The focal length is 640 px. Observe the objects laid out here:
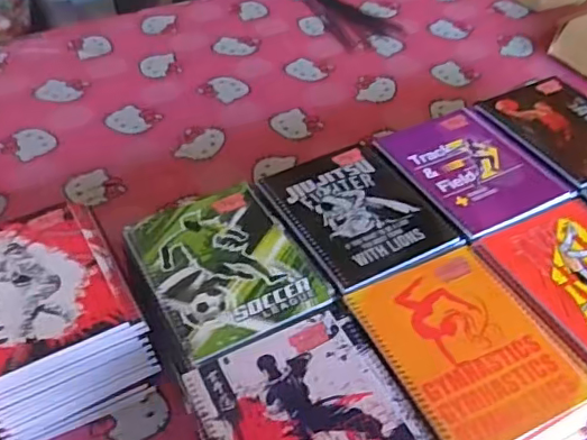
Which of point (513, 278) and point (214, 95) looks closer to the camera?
point (513, 278)

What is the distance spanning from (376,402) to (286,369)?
0.086m

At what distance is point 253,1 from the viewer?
1.393 metres

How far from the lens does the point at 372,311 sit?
62.0 cm

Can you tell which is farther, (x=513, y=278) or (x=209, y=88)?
(x=209, y=88)

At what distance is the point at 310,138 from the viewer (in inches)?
39.93

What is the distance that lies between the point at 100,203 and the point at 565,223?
2.026 ft

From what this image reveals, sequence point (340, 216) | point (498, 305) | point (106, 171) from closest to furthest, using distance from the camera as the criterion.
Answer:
point (498, 305), point (340, 216), point (106, 171)

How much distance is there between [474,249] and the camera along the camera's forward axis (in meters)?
0.681

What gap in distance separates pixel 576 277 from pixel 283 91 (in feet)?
2.085

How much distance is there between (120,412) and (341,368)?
10.00 inches

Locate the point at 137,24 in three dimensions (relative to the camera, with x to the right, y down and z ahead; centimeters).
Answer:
(-31.5, -39.7, 131.4)

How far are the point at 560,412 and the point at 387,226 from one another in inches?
10.40

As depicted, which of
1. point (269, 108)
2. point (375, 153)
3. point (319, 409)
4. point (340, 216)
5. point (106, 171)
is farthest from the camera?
point (269, 108)

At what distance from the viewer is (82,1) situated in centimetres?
233.1

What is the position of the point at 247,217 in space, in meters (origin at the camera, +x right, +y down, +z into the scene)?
(-0.052, -0.003, 0.727)

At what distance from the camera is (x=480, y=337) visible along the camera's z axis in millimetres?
600

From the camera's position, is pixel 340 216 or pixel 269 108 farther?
pixel 269 108

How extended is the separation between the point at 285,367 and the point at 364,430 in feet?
0.302

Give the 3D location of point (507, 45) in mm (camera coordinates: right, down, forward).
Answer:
(419, -342, 1225)

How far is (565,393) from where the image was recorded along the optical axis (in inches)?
21.96

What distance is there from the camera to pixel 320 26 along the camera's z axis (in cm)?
128.9

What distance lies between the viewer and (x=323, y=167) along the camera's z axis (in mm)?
787
